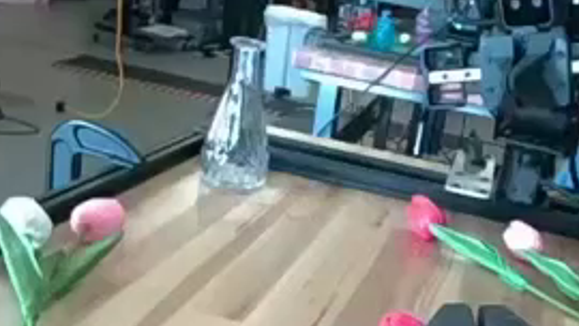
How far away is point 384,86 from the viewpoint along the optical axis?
1853mm

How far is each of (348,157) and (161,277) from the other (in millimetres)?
363

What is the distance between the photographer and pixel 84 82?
470.3cm

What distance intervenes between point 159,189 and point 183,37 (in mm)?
4926

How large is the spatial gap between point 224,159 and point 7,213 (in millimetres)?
264

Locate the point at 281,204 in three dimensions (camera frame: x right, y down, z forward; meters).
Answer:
(-0.005, 0.042, 0.699)

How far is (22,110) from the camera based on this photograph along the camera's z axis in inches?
158.57

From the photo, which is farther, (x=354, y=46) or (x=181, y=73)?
(x=181, y=73)

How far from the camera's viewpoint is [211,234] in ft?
1.994

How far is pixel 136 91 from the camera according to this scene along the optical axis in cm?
479.7

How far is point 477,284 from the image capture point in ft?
1.870

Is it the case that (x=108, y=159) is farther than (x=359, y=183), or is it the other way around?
(x=359, y=183)

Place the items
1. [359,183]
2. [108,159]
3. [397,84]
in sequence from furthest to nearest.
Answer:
[397,84] → [359,183] → [108,159]

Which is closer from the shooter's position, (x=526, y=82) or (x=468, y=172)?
(x=526, y=82)

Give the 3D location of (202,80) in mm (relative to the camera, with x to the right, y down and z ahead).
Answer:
(-573, -563, 5056)

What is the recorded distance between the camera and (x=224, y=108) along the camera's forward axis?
0.724 m

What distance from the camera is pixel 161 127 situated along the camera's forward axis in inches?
162.09

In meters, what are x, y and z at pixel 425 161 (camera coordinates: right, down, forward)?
(0.175, -0.002, 0.880)

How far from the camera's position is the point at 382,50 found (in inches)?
79.85

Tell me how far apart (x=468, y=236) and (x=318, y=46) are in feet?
4.562

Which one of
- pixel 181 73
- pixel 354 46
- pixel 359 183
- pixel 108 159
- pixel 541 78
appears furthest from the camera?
pixel 181 73

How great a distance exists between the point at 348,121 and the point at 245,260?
1556 millimetres

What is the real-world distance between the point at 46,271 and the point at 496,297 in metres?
0.335
